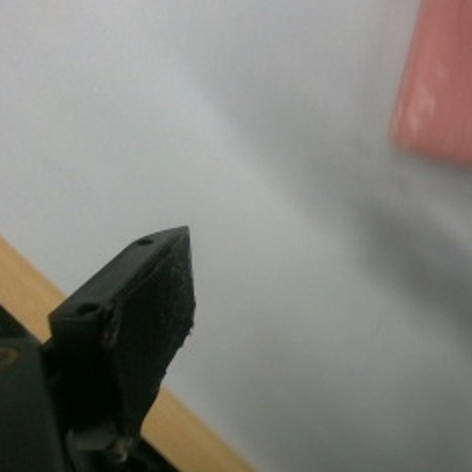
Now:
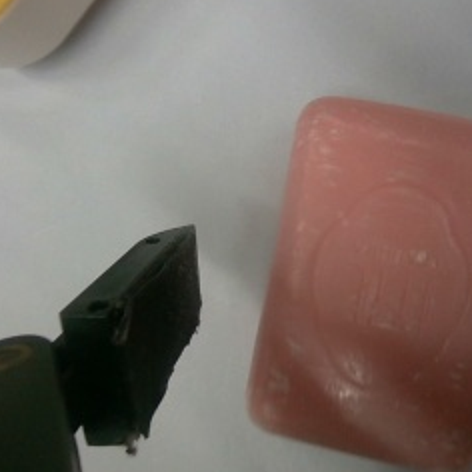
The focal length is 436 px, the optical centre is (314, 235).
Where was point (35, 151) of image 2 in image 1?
out of view
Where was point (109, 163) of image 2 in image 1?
out of view
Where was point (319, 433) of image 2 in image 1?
[449, 153]
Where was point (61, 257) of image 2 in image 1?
[207, 45]
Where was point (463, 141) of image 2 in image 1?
out of view
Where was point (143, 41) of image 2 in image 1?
out of view
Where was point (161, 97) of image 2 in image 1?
out of view
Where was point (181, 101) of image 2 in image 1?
out of view
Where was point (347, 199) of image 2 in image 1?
out of view
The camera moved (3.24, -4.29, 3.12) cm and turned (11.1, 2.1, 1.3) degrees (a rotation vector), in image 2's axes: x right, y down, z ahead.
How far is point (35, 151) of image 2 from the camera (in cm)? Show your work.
Same point in image 1: out of view, so can't triangulate
Estimated depth ≈ 13.3 cm
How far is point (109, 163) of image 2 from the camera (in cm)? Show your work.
Same point in image 1: out of view, so can't triangulate
Estimated depth ≈ 13.0 cm
